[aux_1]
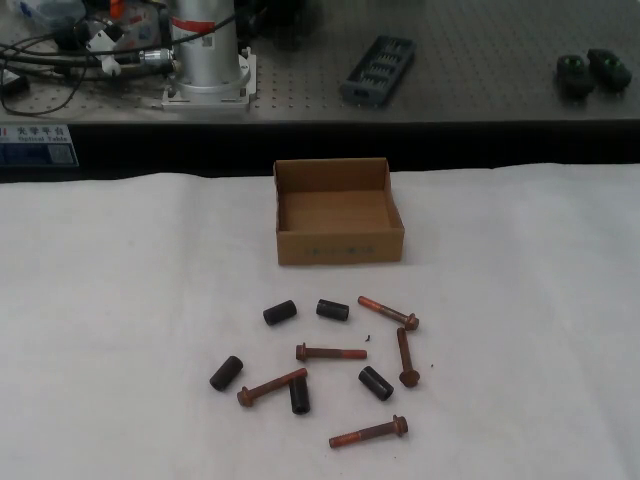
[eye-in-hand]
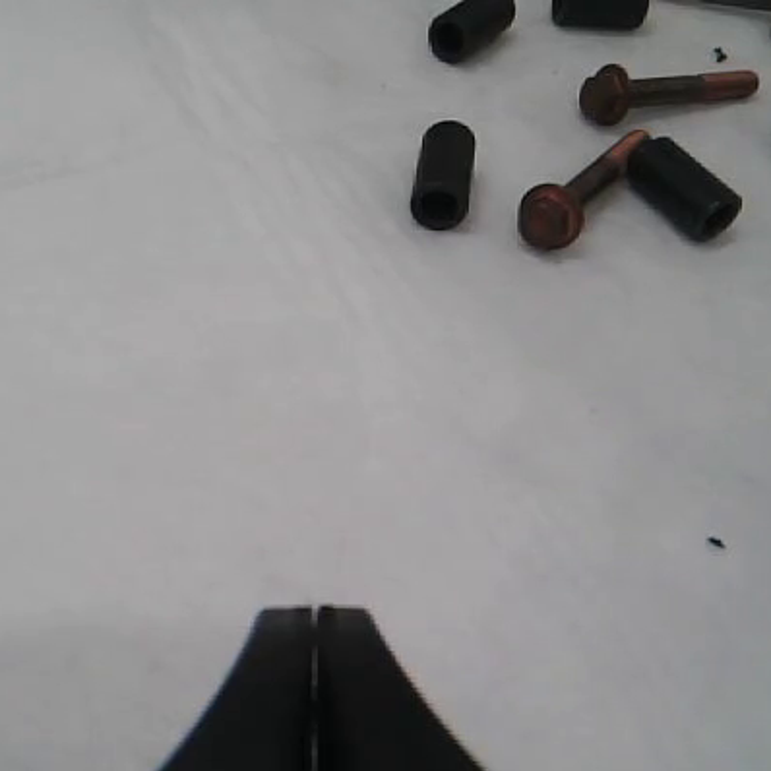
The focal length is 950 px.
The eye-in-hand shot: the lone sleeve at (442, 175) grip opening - 0.7 in
